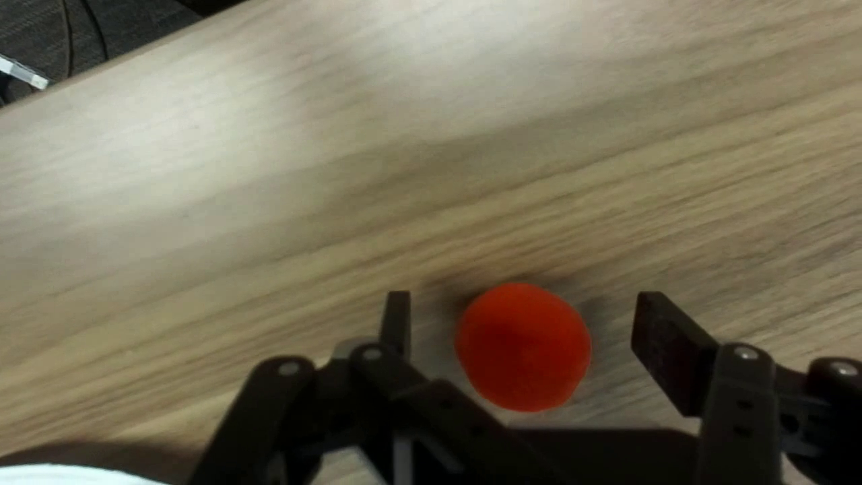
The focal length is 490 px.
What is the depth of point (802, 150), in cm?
18.2
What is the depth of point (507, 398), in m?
0.155
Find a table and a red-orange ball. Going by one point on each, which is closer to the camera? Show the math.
Table: at (269, 202), depth ≈ 17.9 cm
Red-orange ball: at (524, 347), depth ≈ 14.8 cm
Comparison: 14.8 < 17.9
Closer: red-orange ball
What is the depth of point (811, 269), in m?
0.192
